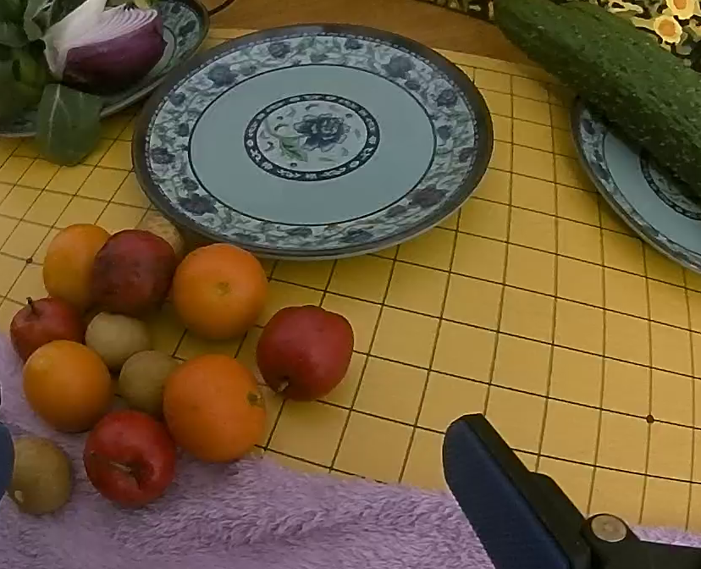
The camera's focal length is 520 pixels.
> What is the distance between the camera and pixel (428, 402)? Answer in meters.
0.18
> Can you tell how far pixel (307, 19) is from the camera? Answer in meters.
0.34
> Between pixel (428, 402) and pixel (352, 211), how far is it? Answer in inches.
3
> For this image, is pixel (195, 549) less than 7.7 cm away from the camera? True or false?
false
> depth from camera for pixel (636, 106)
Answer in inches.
9
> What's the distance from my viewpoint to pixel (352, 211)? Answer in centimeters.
22
